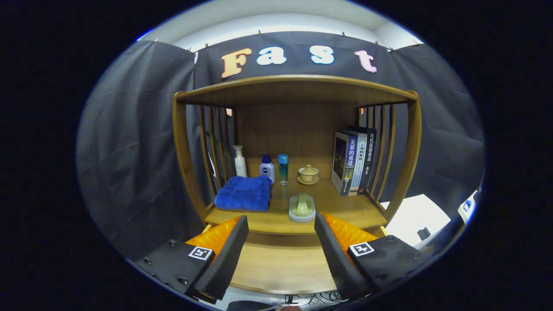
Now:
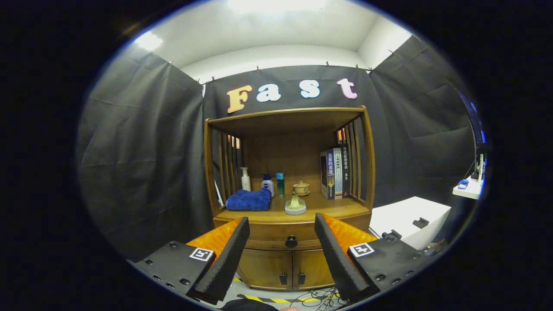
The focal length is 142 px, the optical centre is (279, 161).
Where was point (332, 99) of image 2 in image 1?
[348, 69]
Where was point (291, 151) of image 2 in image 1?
[298, 127]
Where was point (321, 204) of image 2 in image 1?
[331, 201]
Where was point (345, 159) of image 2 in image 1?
[370, 149]
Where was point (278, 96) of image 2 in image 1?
[283, 59]
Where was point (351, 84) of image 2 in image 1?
[371, 58]
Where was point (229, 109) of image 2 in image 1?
[223, 74]
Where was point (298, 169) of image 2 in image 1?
[306, 150]
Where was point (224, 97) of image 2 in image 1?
[218, 62]
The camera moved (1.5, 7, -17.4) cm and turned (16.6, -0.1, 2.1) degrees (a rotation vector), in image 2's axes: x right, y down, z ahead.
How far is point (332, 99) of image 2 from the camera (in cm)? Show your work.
Match in image 1: (348, 69)
Lens distortion: too large to triangulate
Depth by eye ~ 115.7 cm
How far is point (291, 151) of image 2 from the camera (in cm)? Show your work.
Match in image 1: (298, 127)
Lens distortion: too large to triangulate
Depth by eye ~ 79.2 cm
